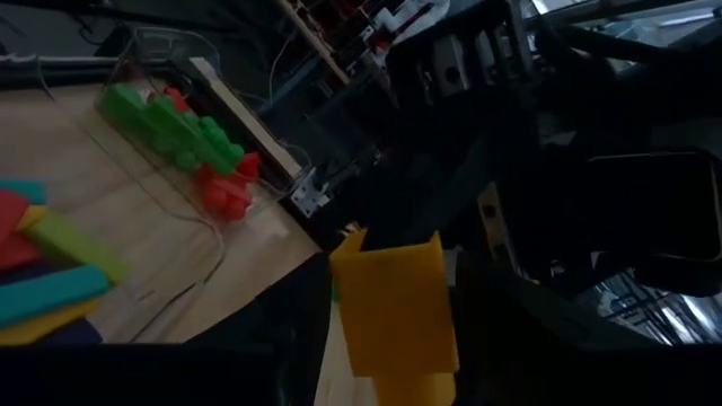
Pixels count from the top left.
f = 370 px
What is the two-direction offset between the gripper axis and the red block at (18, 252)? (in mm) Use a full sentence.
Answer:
To line the gripper up with the red block at (18, 252) in its own frame, it should move 263 mm to the left and 66 mm down.
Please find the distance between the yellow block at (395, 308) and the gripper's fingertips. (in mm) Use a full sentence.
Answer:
The separation between the fingertips and the yellow block at (395, 308) measures 13 mm.
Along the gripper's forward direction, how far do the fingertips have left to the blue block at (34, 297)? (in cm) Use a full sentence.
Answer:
In the pointing direction, the distance still to close between the jaws and the blue block at (34, 297) is 11.2 cm.
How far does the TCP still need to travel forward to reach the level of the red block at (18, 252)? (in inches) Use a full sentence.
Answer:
Moving straight along its axis, the tool tip reaches the level of the red block at (18, 252) after 5.5 in.
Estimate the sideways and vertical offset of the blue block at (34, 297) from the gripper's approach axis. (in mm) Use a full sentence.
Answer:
The sideways and vertical offset from the gripper's axis to the blue block at (34, 297) is 234 mm to the left and 86 mm down.
